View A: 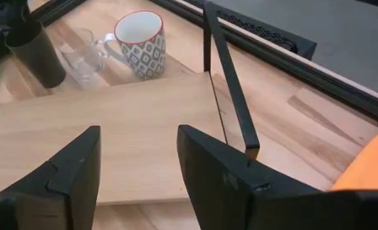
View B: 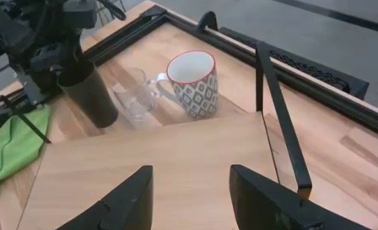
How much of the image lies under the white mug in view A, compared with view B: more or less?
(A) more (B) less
A

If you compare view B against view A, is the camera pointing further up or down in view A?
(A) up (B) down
B

